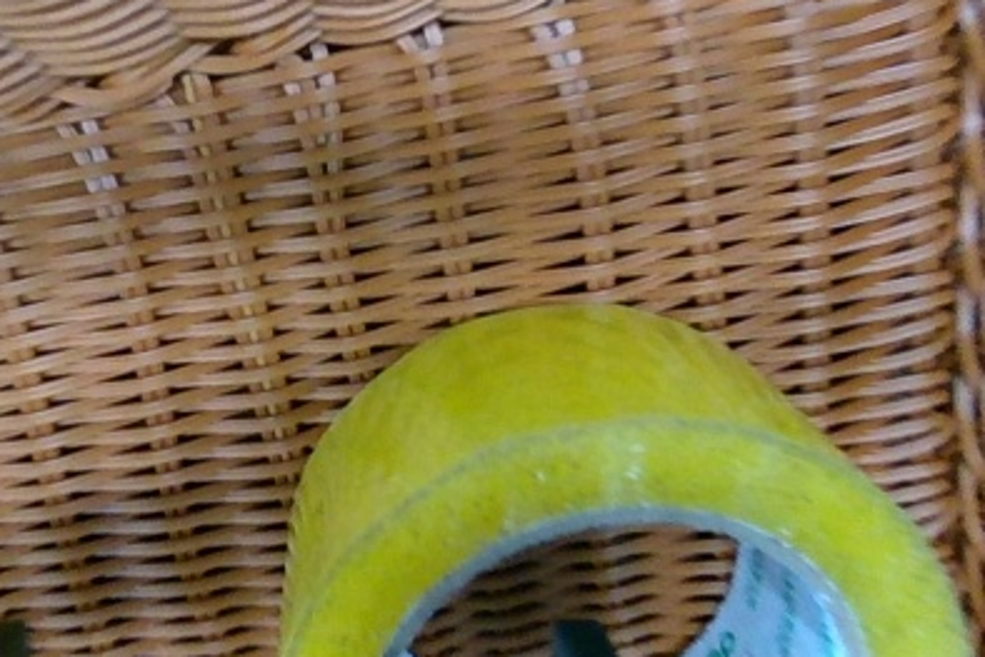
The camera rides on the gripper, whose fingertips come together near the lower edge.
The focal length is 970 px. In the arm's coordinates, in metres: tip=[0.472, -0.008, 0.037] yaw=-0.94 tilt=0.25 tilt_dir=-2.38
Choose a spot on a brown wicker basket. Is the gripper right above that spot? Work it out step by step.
Brown wicker basket: at (21, 146)
Spot straight below the gripper: (292, 649)
Offset right in the image: about -0.047 m
Offset up in the image: about 0.080 m
Image right, in the arm's axes = (cos(yaw), sin(yaw)) = (cos(-0.94), sin(-0.94)) = (0.590, -0.808)
Image up, in the arm's axes = (-sin(yaw), cos(yaw)) = (0.808, 0.590)
Move = offset right * image right + offset up * image up = -0.047 * (0.590, -0.808) + 0.080 * (0.808, 0.590) = (0.037, 0.085) m
Target = tip + move = (0.472, -0.008) + (0.037, 0.085) = (0.509, 0.077) m
Distance to move = sqrt(0.037^2 + 0.085^2) = 0.093 m
Lined up (within 0.02 m)? 0.093 >= 0.02, so no
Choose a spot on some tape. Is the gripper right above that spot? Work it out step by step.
Tape: at (541, 423)
Spot straight below the gripper: (292, 649)
Offset right in the image: about 0.038 m
Offset up in the image: about 0.047 m
Image right, in the arm's axes = (cos(yaw), sin(yaw)) = (cos(-0.94), sin(-0.94)) = (0.590, -0.808)
Image up, in the arm's axes = (-sin(yaw), cos(yaw)) = (0.808, 0.590)
Move = offset right * image right + offset up * image up = 0.038 * (0.590, -0.808) + 0.047 * (0.808, 0.590) = (0.060, -0.003) m
Target = tip + move = (0.472, -0.008) + (0.060, -0.003) = (0.532, -0.011) m
Distance to move = sqrt(0.060^2 + (-0.003)^2) = 0.060 m
Lined up (within 0.02 m)? 0.060 >= 0.02, so no
